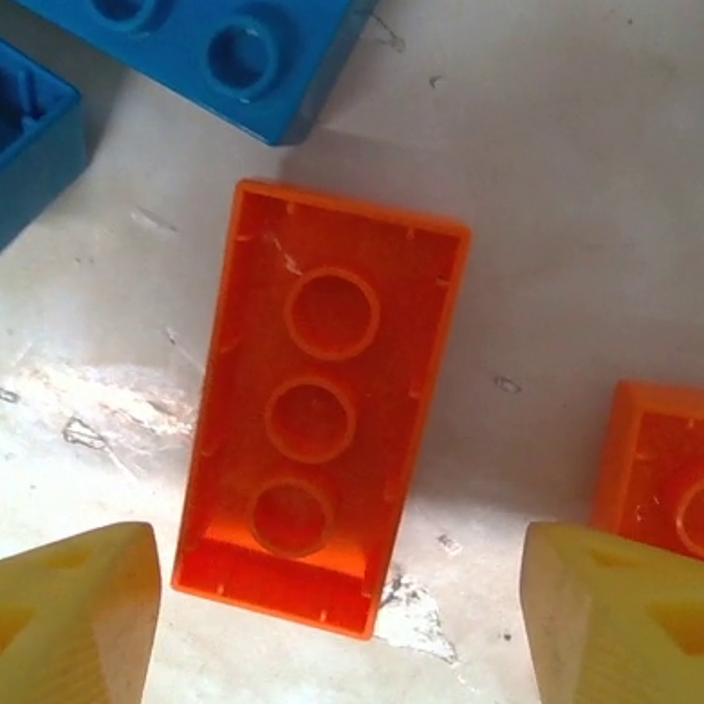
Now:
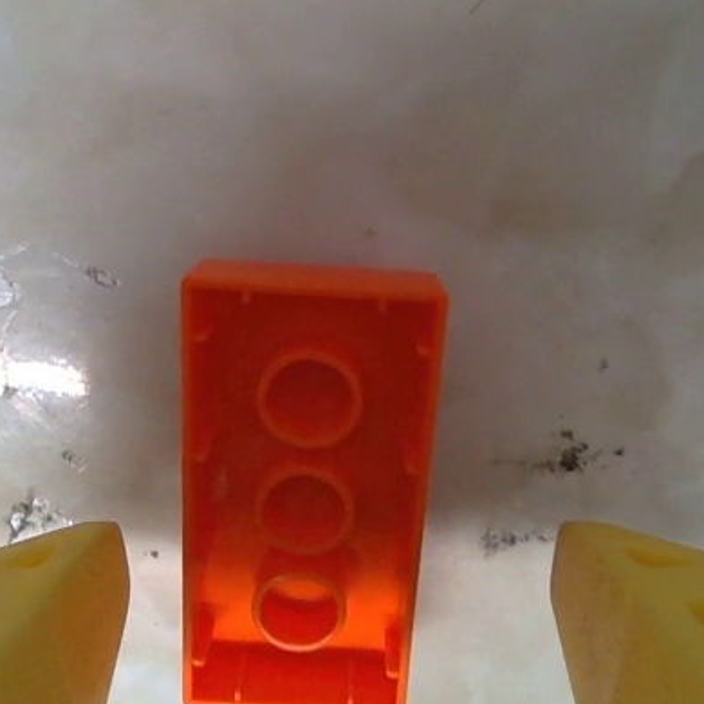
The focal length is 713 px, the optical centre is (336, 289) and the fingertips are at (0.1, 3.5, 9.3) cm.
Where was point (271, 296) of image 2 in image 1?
out of view
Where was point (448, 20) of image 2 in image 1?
out of view
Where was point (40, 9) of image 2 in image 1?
[495, 153]
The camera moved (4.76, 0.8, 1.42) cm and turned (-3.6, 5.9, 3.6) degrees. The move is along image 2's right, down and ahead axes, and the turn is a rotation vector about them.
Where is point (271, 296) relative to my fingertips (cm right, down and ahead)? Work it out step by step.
In image 1: out of view, so can't triangulate
Estimated depth ≈ 8.7 cm
Right of the camera = (x - centre x) × depth / focal length = (271 - 336) × 8.7 / 713 = -0.8 cm
Down from the camera = (y - centre y) × depth / focal length = (296 - 289) × 8.7 / 713 = 0.1 cm
From the fingertips = (right, down, depth) - fingertips = (-0.8, 0.1, 8.7) - (0.1, 3.5, 9.3) = (-0.9, -3.4, -0.6) cm
Would closing now pinch that exact spot? no
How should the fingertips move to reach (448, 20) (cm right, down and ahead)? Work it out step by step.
In image 1: out of view, so can't triangulate
Estimated depth ≈ 8.7 cm
Right of the camera = (x - centre x) × depth / focal length = (448 - 336) × 8.7 / 713 = 1.4 cm
Down from the camera = (y - centre y) × depth / focal length = (20 - 289) × 8.7 / 713 = -3.3 cm
From the fingertips = (right, down, depth) - fingertips = (1.4, -3.3, 8.7) - (0.1, 3.5, 9.3) = (1.3, -6.8, -0.6) cm
Would closing now pinch that exact spot? no
